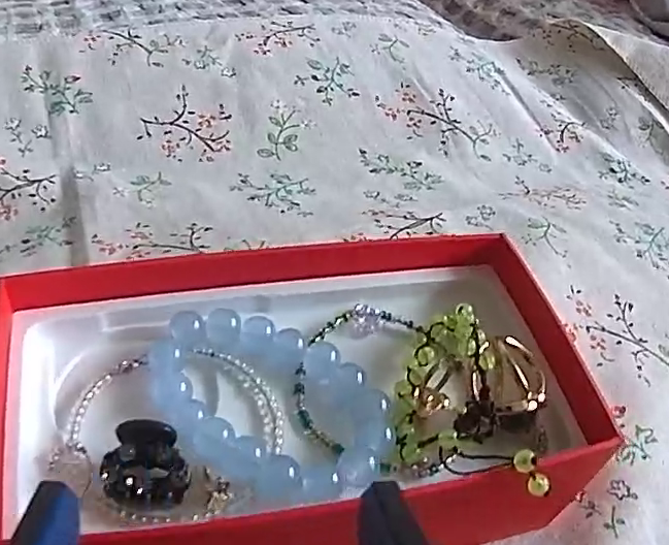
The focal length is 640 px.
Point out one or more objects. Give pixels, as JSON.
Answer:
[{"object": "pale blue bead bracelet", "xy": [241, 399]}, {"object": "pearl bracelet", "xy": [93, 399]}, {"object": "green bead bracelet", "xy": [433, 360]}, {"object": "red box", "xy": [539, 508]}]

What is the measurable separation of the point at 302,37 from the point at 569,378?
12.16 inches

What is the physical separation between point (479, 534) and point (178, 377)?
0.108 m

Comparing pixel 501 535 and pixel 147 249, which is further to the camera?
pixel 147 249

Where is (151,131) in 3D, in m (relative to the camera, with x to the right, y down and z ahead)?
(-0.106, -0.085, 0.359)

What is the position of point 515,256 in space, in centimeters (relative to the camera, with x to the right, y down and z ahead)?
(6.5, -0.7, 22.0)

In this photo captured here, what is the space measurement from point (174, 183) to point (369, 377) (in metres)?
0.190

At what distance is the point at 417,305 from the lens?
219 mm

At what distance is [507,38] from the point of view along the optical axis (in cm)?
55.0

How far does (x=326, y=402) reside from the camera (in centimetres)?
18.7

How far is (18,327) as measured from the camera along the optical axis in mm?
181

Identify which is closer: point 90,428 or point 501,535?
point 90,428

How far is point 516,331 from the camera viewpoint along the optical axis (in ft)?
0.699

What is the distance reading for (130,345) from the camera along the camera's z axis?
0.631 feet

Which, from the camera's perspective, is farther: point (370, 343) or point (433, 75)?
point (433, 75)

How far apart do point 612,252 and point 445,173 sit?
0.369 feet

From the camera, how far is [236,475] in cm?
16.2

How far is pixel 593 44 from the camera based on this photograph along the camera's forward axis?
19.26 inches
